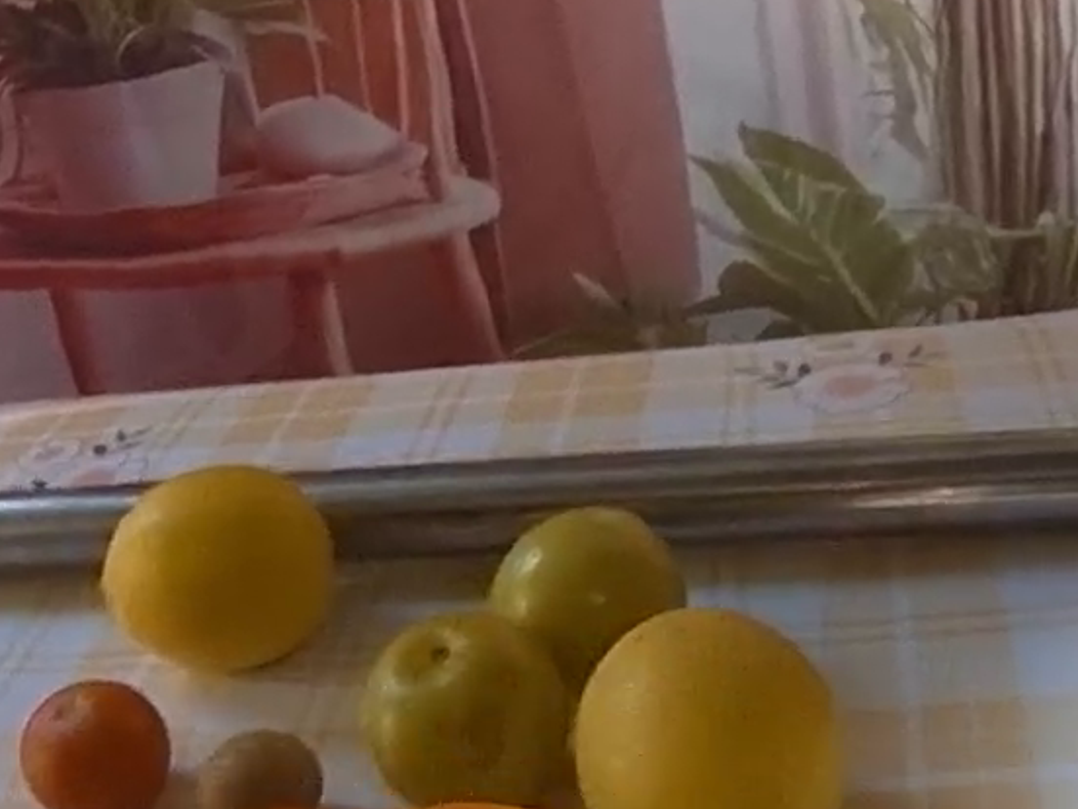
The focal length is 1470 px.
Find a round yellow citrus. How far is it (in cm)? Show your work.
Pixel: (219, 557)
Opposite edges: (102, 569), (332, 569)
Apparent size = 332 - 102 = 230 px
Actual size ≈ 6.3 cm
Distance from the camera = focal length × actual size / apparent size = 1470 × 6.3 / 230 = 40.3 cm
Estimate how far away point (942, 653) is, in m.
0.35
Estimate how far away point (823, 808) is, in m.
0.28
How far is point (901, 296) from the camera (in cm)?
78.0
